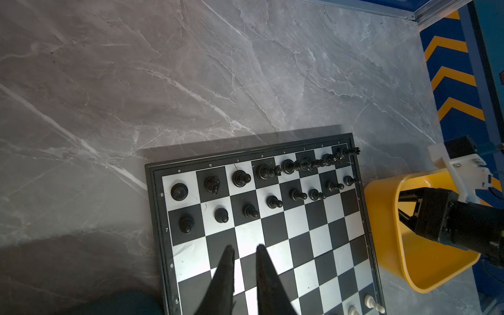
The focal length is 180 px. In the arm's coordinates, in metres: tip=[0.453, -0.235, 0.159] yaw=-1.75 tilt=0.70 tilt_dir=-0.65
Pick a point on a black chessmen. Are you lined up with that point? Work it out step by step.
Black chessmen: pixel (240, 178)
Spot straight below the gripper: (207, 217)
Offset right in the picture ≈ 0.035 m
Offset up in the picture ≈ 0.041 m
Picture right, in the arm's axes = (cos(yaw), sin(yaw)) = (cos(-1.75), sin(-1.75)) = (-0.178, -0.984)
Picture up, in the arm's axes = (-sin(yaw), cos(yaw)) = (0.984, -0.178)
Move = offset right × picture right + offset up × picture up = 0.035 × (-0.178, -0.984) + 0.041 × (0.984, -0.178) = (0.034, -0.042) m
Target = tip + move = (0.453, -0.235) + (0.034, -0.042) = (0.487, -0.277) m
Distance to move = √(0.034² + (-0.042)²) = 0.054 m
Lined up (within 0.02 m)? 0.054 ≥ 0.02, so no
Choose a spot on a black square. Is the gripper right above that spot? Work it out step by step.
Black square: pixel (181, 237)
Spot straight below the gripper: (207, 217)
Offset right in the picture ≈ -0.028 m
Offset up in the picture ≈ -0.019 m
Picture right, in the arm's axes = (cos(yaw), sin(yaw)) = (cos(-1.75), sin(-1.75)) = (-0.178, -0.984)
Picture up, in the arm's axes = (-sin(yaw), cos(yaw)) = (0.984, -0.178)
Move = offset right × picture right + offset up × picture up = -0.028 × (-0.178, -0.984) + (-0.019) × (0.984, -0.178) = (-0.014, 0.031) m
Target = tip + move = (0.453, -0.235) + (-0.014, 0.031) = (0.439, -0.204) m
Distance to move = √((-0.014)² + 0.031²) = 0.034 m
Lined up (within 0.02 m)? 0.034 ≥ 0.02, so no
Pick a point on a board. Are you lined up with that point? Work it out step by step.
Board: pixel (315, 236)
Spot straight below the gripper: (207, 217)
Offset right in the picture ≈ 0.157 m
Offset up in the picture ≈ -0.038 m
Picture right, in the arm's axes = (cos(yaw), sin(yaw)) = (cos(-1.75), sin(-1.75)) = (-0.178, -0.984)
Picture up, in the arm's axes = (-sin(yaw), cos(yaw)) = (0.984, -0.178)
Move = offset right × picture right + offset up × picture up = 0.157 × (-0.178, -0.984) + (-0.038) × (0.984, -0.178) = (-0.065, -0.148) m
Target = tip + move = (0.453, -0.235) + (-0.065, -0.148) = (0.388, -0.383) m
Distance to move = √((-0.065)² + (-0.148)²) = 0.162 m
Lined up (within 0.02 m)? 0.162 ≥ 0.02, so no
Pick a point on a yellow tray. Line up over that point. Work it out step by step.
Yellow tray: pixel (424, 261)
Spot straight below the gripper: (207, 217)
Offset right in the picture ≈ 0.393 m
Offset up in the picture ≈ -0.100 m
Picture right, in the arm's axes = (cos(yaw), sin(yaw)) = (cos(-1.75), sin(-1.75)) = (-0.178, -0.984)
Picture up, in the arm's axes = (-sin(yaw), cos(yaw)) = (0.984, -0.178)
Move = offset right × picture right + offset up × picture up = 0.393 × (-0.178, -0.984) + (-0.100) × (0.984, -0.178) = (-0.168, -0.369) m
Target = tip + move = (0.453, -0.235) + (-0.168, -0.369) = (0.285, -0.604) m
Distance to move = √((-0.168)² + (-0.369)²) = 0.405 m
Already lined up (within 0.02 m)? 0.405 ≥ 0.02, so no
